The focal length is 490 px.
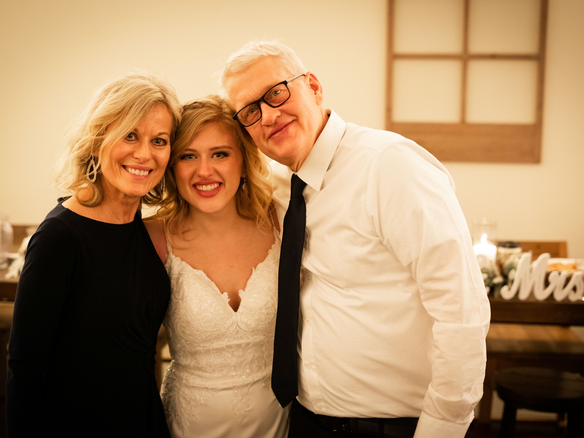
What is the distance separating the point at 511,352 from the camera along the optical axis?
2.79m

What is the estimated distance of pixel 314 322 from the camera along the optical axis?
1.46 m

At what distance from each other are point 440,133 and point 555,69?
101cm

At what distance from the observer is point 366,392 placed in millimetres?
1401

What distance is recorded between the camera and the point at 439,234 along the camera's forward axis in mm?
1203

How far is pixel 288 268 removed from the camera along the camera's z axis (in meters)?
1.49

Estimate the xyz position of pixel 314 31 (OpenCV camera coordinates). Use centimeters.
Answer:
(18, -151, 398)

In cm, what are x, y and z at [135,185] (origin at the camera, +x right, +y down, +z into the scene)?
(-47, -10, 150)

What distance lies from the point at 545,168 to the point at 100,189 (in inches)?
140

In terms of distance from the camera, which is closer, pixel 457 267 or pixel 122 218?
pixel 457 267

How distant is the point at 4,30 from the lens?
4.16m

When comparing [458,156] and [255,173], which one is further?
[458,156]

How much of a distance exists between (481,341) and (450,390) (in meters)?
0.15

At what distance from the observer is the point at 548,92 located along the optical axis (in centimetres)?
387

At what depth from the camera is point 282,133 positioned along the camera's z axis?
4.85 feet

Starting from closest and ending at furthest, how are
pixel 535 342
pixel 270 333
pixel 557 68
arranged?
pixel 270 333 < pixel 535 342 < pixel 557 68

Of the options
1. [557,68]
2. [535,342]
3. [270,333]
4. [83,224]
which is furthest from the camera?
[557,68]

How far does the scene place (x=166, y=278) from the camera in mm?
1644

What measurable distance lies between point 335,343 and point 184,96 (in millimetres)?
2876

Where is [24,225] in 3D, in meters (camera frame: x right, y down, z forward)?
(-2.08, 0.05, 3.84)

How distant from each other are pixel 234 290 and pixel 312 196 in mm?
481

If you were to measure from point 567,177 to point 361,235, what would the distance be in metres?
3.25

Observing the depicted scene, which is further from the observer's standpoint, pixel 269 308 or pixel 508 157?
pixel 508 157
